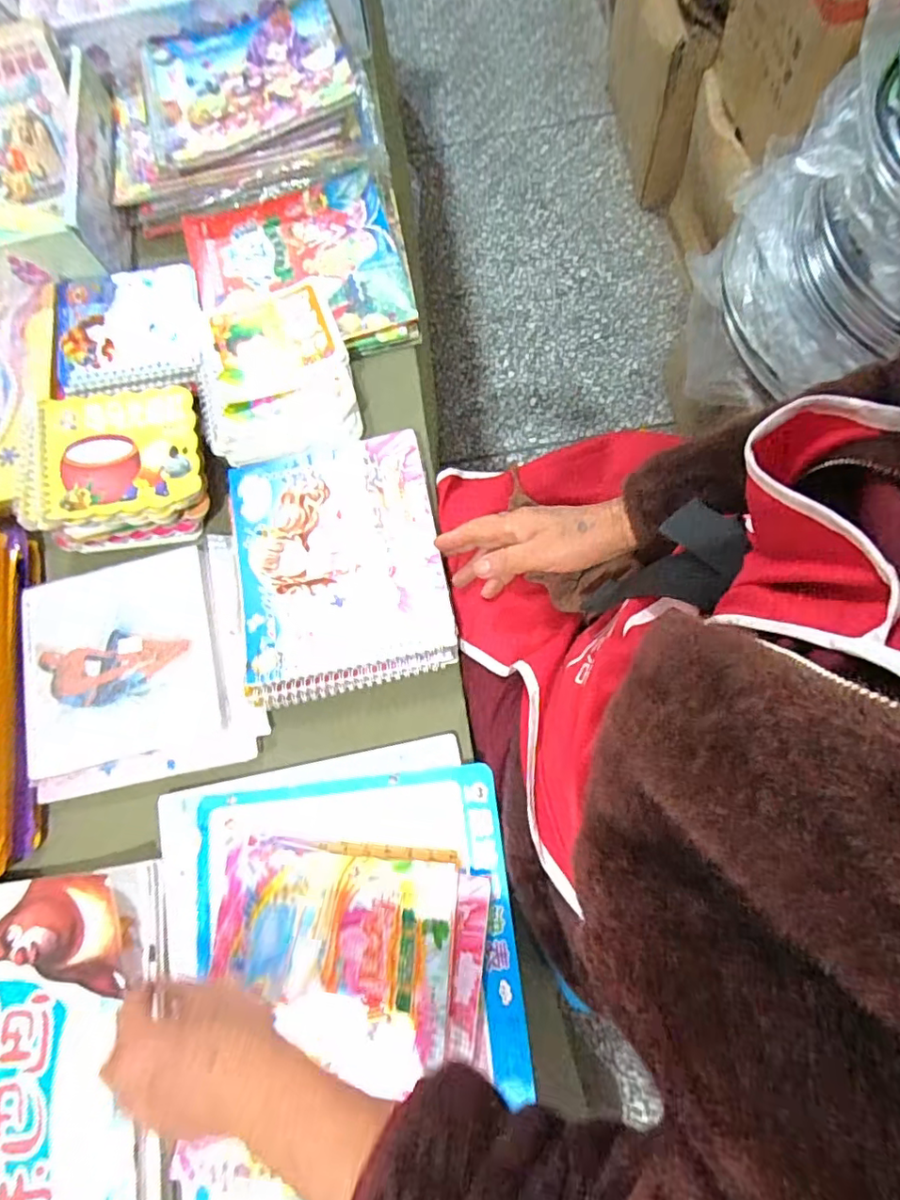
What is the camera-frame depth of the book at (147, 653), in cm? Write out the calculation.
Opposite edges: (27, 766), (268, 715)
Real span across the view ≈ 22.3 cm
Span in pixels = √((268 − 27)² + (766 − 715)²) = 246 px
Focal length ≈ 570 px
Depth = focal length × real span / span in pixels = 570 × 22.3 / 246 = 51.7 cm
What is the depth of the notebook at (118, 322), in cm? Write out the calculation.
Opposite edges: (54, 330), (200, 330)
Real span across the view ≈ 15.2 cm
Span in pixels = 200 − 54 = 146 px
Depth = focal length × real span / span in pixels = 570 × 15.2 / 146 = 59.3 cm
